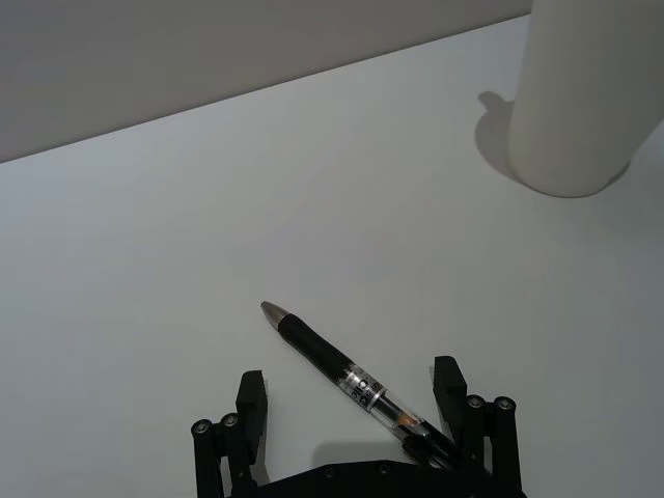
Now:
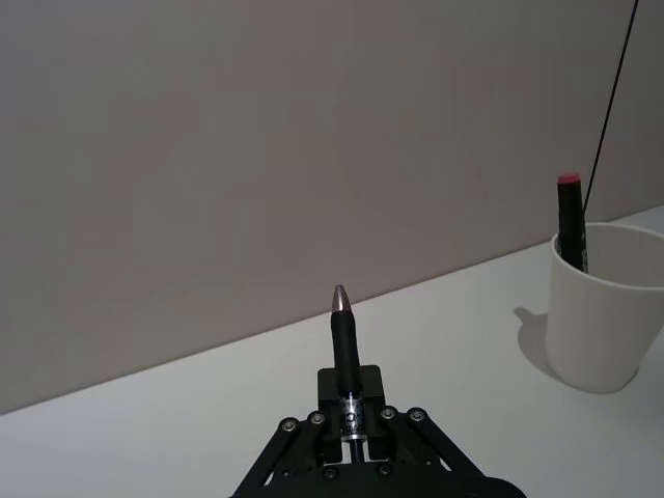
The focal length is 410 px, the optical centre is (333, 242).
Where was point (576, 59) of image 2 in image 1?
out of view
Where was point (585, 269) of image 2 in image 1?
out of view
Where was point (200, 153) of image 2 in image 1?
out of view
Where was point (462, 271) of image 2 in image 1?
[419, 47]
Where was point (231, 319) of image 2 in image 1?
[81, 104]
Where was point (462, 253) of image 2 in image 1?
[421, 19]
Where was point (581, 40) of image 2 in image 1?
out of view
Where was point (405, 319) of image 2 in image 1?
[327, 105]
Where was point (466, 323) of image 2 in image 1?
[410, 111]
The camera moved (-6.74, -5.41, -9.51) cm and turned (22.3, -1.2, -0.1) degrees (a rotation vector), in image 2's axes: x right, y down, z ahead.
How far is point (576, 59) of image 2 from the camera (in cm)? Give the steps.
Match in image 1: out of view, so can't triangulate
Estimated depth ≈ 40.2 cm
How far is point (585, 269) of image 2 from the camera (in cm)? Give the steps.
Match in image 1: out of view, so can't triangulate
Estimated depth ≈ 30.9 cm
